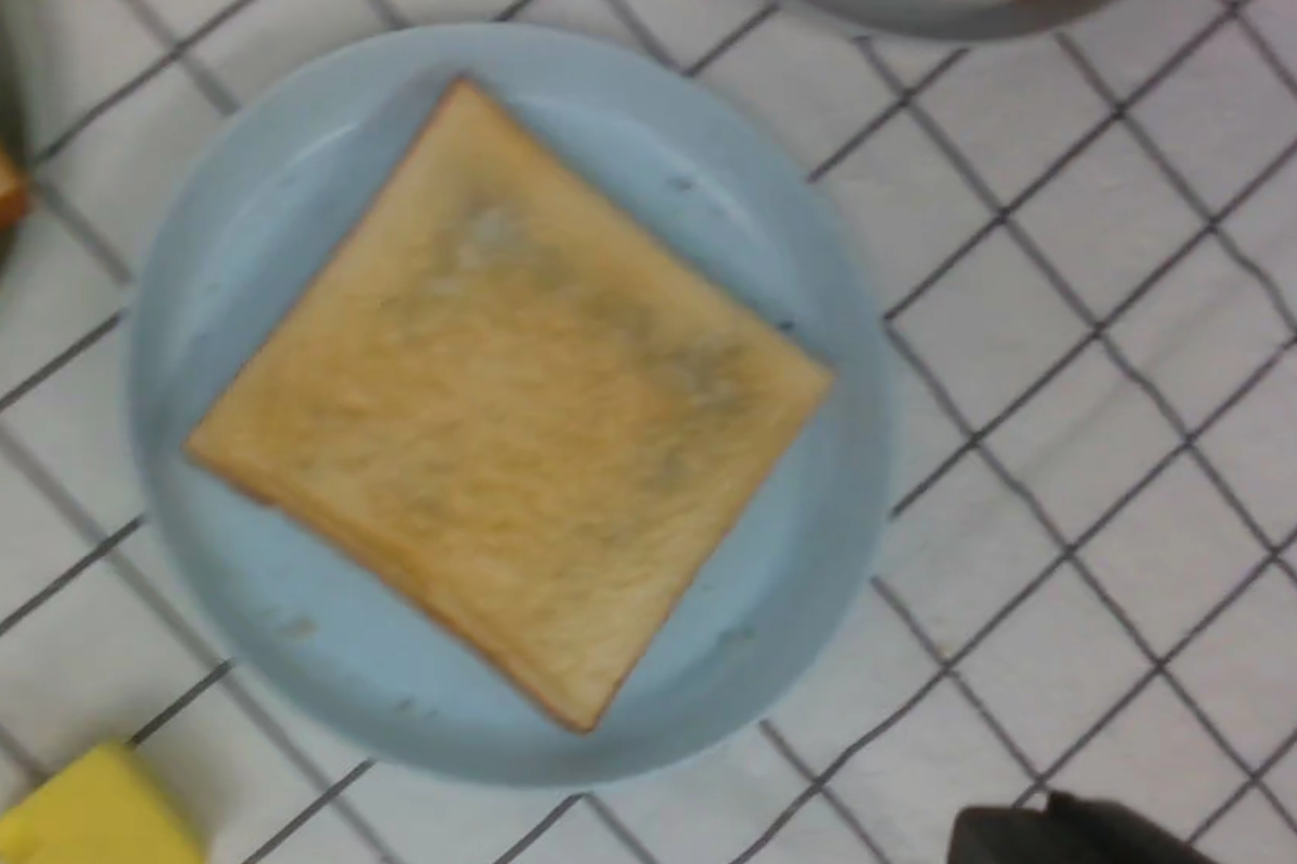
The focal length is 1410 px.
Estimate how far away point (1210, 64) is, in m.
0.398
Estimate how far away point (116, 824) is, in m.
0.304
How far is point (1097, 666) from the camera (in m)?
0.382
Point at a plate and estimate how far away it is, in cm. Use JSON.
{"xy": [363, 663], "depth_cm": 34.7}
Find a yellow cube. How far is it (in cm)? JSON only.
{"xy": [99, 850], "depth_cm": 30.3}
